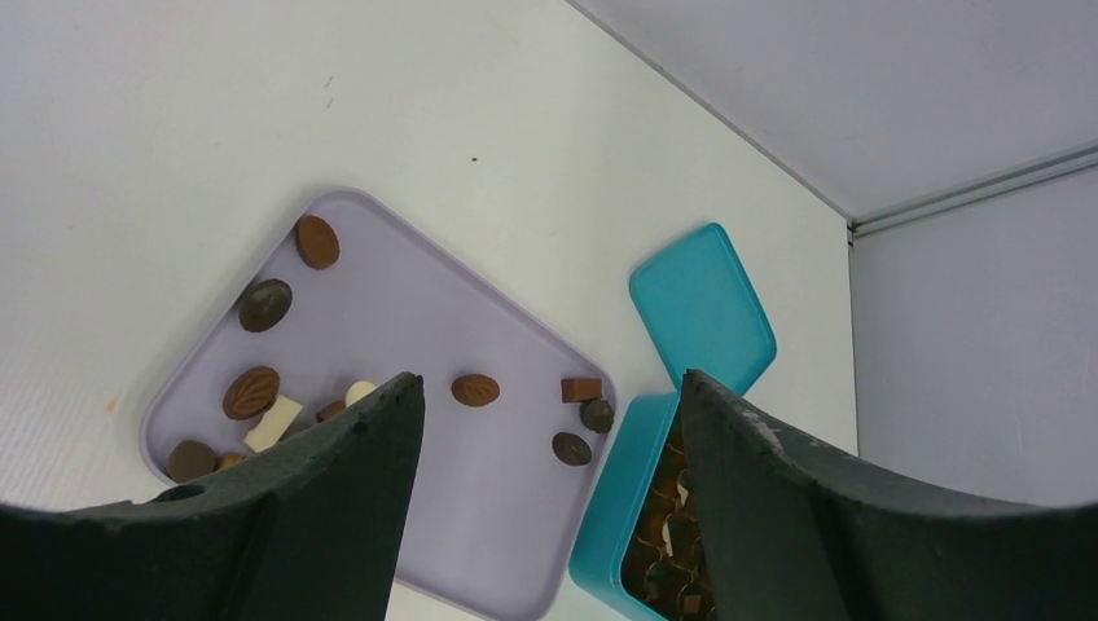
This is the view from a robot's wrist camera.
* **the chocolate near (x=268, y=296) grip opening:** 0.036 m
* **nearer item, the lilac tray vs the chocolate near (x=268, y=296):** The chocolate
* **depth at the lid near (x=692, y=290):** 0.621 m
